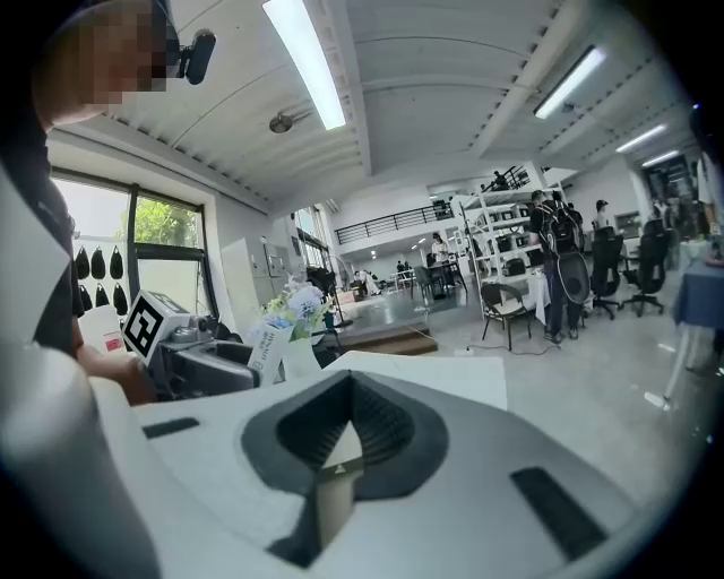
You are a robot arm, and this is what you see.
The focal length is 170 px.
nearer of the spot at x=230, y=296 and the spot at x=475, y=153 = The spot at x=230, y=296.
measured depth of the spot at x=290, y=238 = 350 cm.
the spot at x=501, y=319 observed depth = 205 cm.
distant one of the spot at x=251, y=193, the spot at x=338, y=319 = The spot at x=338, y=319.
the spot at x=330, y=162 range from camera = 214 cm.
